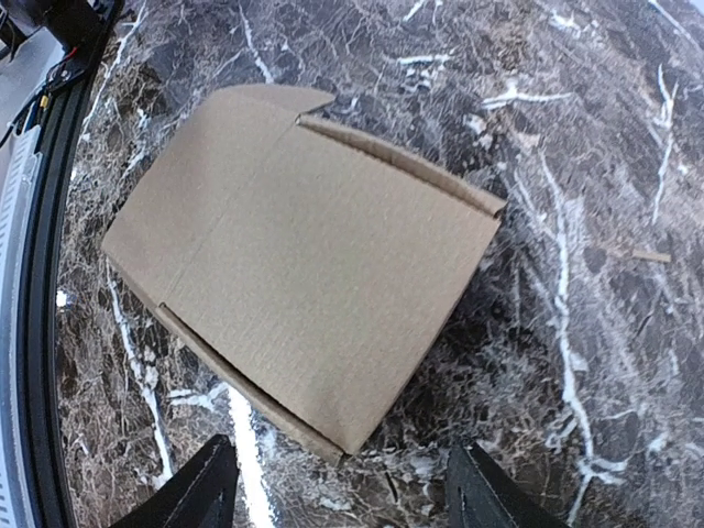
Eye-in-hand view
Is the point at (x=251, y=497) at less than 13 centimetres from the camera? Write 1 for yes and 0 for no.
0
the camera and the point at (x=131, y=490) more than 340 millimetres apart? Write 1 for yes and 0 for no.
0
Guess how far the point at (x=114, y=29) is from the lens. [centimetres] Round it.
36 centimetres
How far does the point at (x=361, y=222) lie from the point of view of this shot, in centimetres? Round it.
14 centimetres
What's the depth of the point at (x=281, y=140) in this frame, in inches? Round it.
6 inches
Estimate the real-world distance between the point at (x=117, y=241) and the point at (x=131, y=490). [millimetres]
156 millimetres
